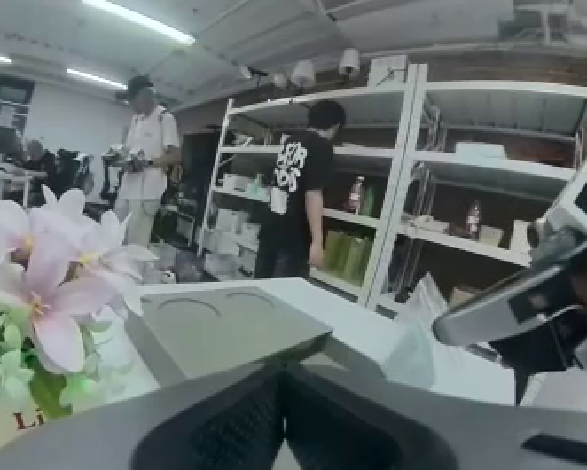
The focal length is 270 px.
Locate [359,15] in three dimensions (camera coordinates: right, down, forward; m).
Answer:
(0.542, -1.731, 1.748)

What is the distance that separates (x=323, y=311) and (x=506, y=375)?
40.7cm

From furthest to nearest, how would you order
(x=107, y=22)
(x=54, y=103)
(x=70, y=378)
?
(x=54, y=103)
(x=107, y=22)
(x=70, y=378)

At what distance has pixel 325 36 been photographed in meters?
2.52

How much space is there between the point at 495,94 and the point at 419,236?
904 millimetres

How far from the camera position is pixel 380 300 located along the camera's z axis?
1.48 m

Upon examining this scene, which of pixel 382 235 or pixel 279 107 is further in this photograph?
pixel 279 107

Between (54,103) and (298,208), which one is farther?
(54,103)

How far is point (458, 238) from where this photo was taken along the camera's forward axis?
1229 millimetres

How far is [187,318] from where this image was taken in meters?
0.31

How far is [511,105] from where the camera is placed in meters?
1.23

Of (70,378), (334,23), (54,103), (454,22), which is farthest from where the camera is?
(54,103)

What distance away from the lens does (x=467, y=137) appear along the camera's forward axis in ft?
5.74

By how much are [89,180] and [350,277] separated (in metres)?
4.79

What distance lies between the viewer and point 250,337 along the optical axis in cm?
30.5

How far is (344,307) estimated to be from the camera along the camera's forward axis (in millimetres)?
646

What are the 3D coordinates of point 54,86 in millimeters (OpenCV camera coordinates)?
(-4689, -2993, 3735)

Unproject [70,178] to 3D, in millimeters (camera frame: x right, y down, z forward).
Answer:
(-3066, -793, 2959)

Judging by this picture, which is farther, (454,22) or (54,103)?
(54,103)

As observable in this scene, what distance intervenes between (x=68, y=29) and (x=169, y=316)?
4623 millimetres

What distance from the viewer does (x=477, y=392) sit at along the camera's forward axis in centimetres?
35.7

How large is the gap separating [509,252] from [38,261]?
1.48 metres

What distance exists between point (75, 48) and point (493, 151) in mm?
5424
